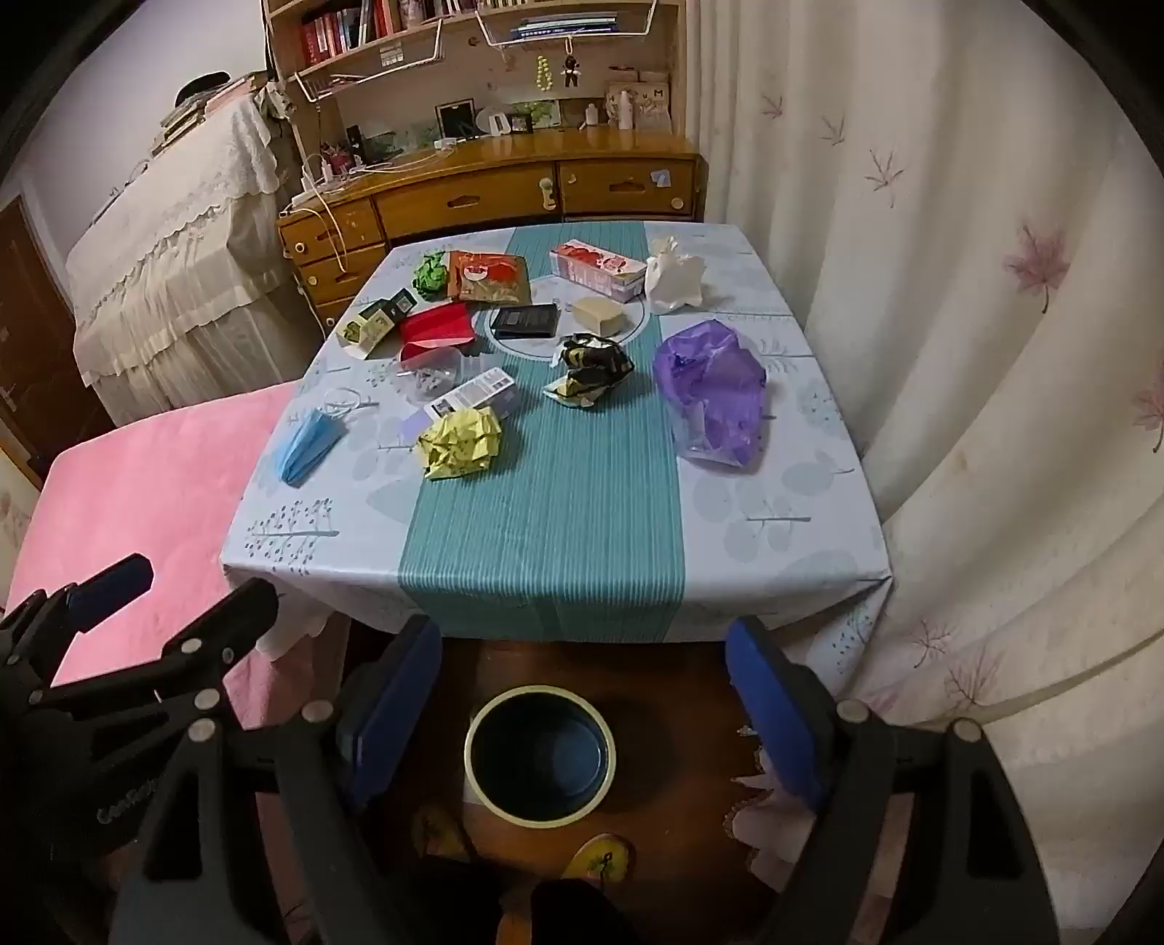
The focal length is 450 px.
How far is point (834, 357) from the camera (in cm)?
44.1
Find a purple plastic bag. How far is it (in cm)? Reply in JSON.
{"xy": [709, 379], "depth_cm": 36.6}
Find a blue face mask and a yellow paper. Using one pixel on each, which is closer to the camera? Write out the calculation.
Blue face mask: pixel (317, 431), depth ≈ 40.5 cm
Yellow paper: pixel (463, 441), depth ≈ 35.5 cm
Depths: 35.5 < 40.5
Closer to the camera: yellow paper
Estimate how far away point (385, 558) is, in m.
0.345
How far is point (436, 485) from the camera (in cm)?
38.1
